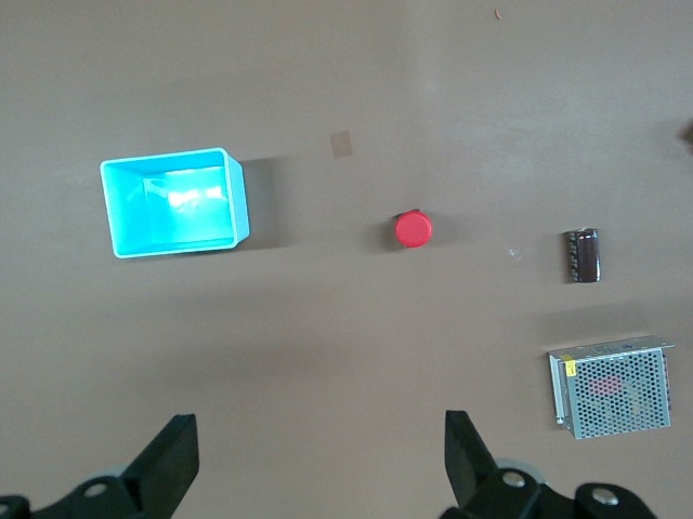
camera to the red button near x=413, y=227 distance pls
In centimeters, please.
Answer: 44 cm
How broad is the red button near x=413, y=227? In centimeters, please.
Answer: 4 cm
